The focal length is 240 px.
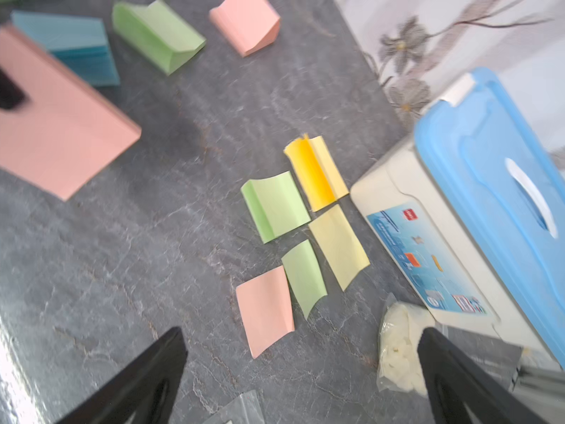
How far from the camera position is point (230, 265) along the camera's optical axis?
0.975 feet

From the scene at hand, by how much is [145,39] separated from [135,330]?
1.025 feet

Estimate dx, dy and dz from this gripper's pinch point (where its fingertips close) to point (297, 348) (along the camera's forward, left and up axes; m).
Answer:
(0.208, -0.013, -0.112)

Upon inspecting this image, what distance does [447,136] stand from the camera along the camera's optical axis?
0.223 meters

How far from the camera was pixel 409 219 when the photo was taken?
30.3cm

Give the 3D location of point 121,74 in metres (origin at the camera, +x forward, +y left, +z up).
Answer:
(0.301, 0.193, 0.156)

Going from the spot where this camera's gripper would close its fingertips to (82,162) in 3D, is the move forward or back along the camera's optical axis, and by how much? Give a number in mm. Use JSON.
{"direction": "forward", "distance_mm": 83}

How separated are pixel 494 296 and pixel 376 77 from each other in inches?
16.57

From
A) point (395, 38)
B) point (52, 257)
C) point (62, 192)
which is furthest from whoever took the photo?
point (395, 38)

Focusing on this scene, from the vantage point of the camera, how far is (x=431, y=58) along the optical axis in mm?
431

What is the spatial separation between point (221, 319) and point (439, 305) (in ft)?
1.044

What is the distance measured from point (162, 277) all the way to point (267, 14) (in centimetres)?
37.6

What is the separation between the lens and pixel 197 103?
32.7cm

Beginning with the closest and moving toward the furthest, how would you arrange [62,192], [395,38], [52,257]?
[62,192] → [52,257] → [395,38]

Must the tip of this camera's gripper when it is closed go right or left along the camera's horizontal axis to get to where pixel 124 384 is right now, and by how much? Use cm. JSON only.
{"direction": "left", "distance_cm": 5.3}

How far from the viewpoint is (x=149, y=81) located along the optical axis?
31.1 centimetres

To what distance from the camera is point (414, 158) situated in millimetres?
253

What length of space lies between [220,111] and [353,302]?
12.51 inches

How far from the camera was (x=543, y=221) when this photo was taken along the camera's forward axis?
0.256 m

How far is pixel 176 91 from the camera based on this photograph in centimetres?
32.0

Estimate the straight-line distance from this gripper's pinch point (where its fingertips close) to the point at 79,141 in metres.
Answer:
0.188

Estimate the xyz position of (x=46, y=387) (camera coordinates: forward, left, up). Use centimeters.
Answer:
(22.3, 19.8, -13.8)

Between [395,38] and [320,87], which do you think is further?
[395,38]

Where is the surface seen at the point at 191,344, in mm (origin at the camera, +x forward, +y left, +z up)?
(265, 95, -131)

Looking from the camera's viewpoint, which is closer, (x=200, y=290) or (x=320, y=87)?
(x=200, y=290)

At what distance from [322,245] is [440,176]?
0.562 feet
